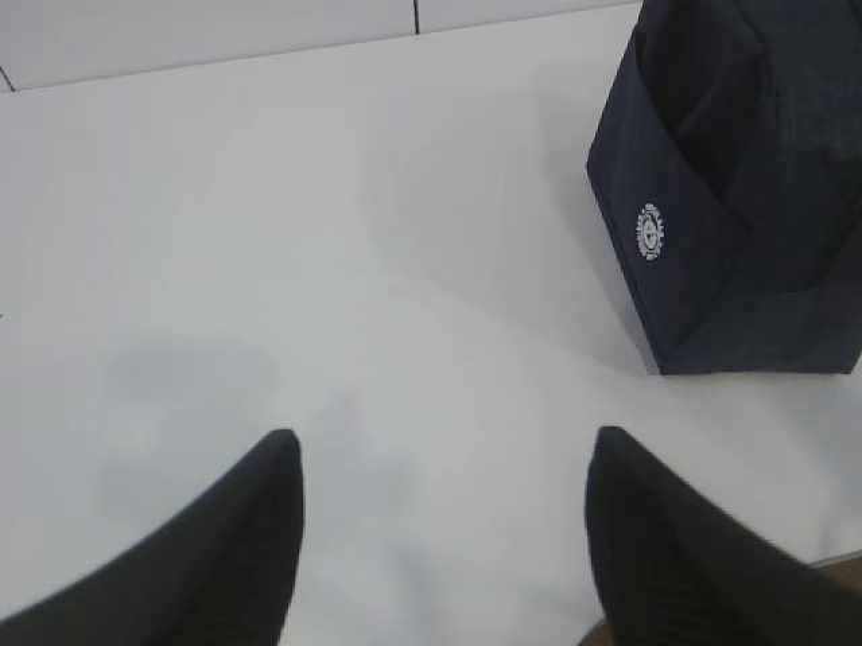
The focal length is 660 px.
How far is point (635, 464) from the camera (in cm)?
10.2
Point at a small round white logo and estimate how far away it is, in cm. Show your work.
Location: (652, 232)
Edges: (650, 203), (650, 260)
Size in the image = 260 - 203 = 57 px
Real size ≈ 3.4 cm
Distance from the camera = focal length · real size / size in the image = 660 · 3.4 / 57 = 39.4 cm
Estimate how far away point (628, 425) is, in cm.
39.1
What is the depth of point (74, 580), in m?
0.350
